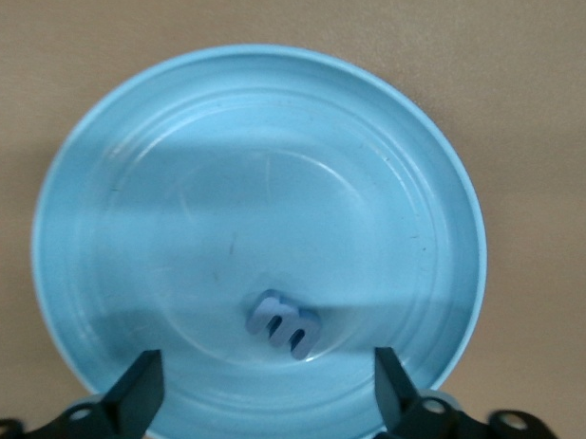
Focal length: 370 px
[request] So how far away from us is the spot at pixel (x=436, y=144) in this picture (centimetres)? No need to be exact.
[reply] 15
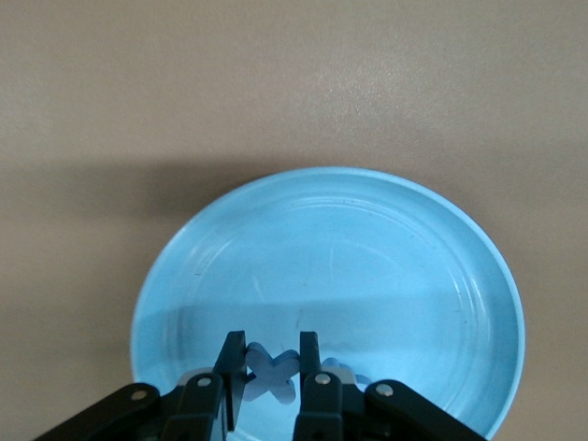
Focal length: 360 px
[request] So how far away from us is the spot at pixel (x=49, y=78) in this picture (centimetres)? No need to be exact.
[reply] 18
